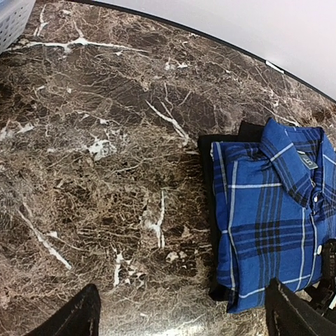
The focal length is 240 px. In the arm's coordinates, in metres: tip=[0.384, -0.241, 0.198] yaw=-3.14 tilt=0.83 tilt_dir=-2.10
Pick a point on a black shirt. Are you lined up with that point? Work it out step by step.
Black shirt: pixel (204, 168)
Spot straight below the gripper: (104, 256)
Offset right in the picture: about 0.132 m
Offset up in the picture: about 0.117 m
Picture right, in the arm's axes = (cos(yaw), sin(yaw)) = (cos(-3.14), sin(-3.14)) = (-1.000, -0.002)
Picture up, in the arm's axes = (-sin(yaw), cos(yaw)) = (0.002, -1.000)
Move = offset right * picture right + offset up * picture up = 0.132 * (-1.000, -0.002) + 0.117 * (0.002, -1.000) = (-0.132, -0.117) m
Target = tip + move = (0.384, -0.241) + (-0.132, -0.117) = (0.252, -0.358) m
Distance to move = sqrt((-0.132)^2 + (-0.117)^2) = 0.176 m
Lined up (within 0.02 m)? 0.176 >= 0.02, so no
